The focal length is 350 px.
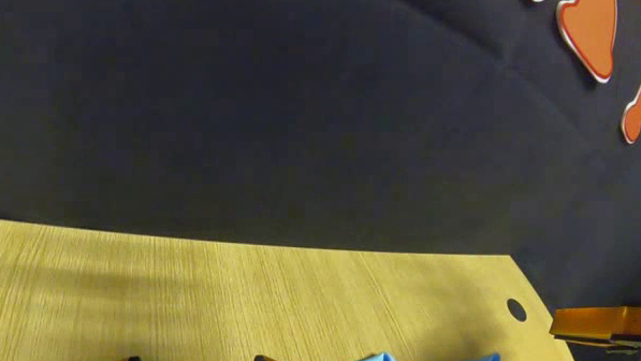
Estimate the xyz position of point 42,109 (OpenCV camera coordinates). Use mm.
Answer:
(-184, -65, 176)

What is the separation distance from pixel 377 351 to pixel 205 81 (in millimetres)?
319

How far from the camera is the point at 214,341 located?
247mm

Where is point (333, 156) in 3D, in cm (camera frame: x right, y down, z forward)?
(1.2, -2.3, 29.6)

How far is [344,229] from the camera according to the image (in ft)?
1.262

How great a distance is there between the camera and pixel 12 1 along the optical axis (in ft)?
0.390

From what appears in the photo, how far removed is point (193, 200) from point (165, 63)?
14.3 centimetres

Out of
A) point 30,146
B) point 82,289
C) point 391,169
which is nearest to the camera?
point 30,146

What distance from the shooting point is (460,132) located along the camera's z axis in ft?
1.065

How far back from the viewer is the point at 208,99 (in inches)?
8.75

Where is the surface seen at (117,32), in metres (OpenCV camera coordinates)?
(-0.113, -0.109, 0.167)

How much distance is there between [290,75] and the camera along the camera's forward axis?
0.230 m

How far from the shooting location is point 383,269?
1.429 feet

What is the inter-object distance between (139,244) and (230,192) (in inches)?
4.47

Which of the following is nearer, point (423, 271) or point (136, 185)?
point (136, 185)

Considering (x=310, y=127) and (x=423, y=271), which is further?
(x=423, y=271)

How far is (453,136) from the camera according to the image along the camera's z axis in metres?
0.325

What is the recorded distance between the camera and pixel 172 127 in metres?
0.227

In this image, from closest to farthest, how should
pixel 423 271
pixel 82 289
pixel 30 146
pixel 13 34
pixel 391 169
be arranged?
pixel 13 34 → pixel 30 146 → pixel 82 289 → pixel 391 169 → pixel 423 271

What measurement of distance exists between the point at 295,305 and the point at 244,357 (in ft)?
0.286

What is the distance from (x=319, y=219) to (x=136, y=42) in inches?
10.11

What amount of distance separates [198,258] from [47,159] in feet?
0.602

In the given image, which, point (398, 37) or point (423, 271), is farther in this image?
point (423, 271)
